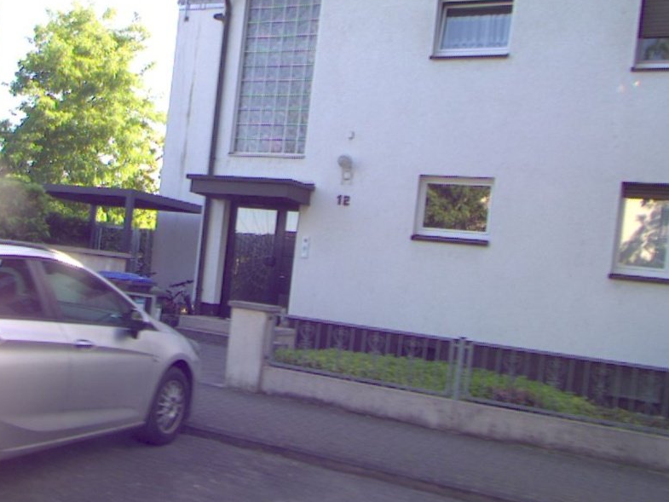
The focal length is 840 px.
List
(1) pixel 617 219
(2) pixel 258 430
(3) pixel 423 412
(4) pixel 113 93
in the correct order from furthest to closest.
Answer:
(4) pixel 113 93 > (1) pixel 617 219 > (3) pixel 423 412 > (2) pixel 258 430

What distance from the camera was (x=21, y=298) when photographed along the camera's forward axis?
16.0ft

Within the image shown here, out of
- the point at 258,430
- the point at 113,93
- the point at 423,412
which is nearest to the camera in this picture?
the point at 258,430

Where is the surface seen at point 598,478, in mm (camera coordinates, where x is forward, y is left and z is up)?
(7229, -2060, -1760)

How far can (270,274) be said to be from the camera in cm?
1483

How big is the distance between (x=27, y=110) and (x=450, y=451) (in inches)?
1226

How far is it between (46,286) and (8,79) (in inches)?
1394

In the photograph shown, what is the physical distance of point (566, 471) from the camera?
7.34 m

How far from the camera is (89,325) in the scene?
5505mm

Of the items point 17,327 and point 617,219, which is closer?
point 17,327

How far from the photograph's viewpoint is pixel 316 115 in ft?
47.5

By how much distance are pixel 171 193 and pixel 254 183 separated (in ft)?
16.4

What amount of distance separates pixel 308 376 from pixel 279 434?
148 inches

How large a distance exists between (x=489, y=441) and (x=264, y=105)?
8470mm

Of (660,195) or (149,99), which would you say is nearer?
(660,195)

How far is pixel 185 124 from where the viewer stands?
59.7 ft

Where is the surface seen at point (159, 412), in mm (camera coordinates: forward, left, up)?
(6408, 1359, -1213)

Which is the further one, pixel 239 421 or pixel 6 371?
pixel 239 421

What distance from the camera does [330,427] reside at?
7.78 m

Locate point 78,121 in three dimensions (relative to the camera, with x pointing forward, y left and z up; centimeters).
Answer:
(3376, 1057, 523)

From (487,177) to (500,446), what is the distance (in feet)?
20.1

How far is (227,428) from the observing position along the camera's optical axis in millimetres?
7138

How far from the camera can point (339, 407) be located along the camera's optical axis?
29.0 ft
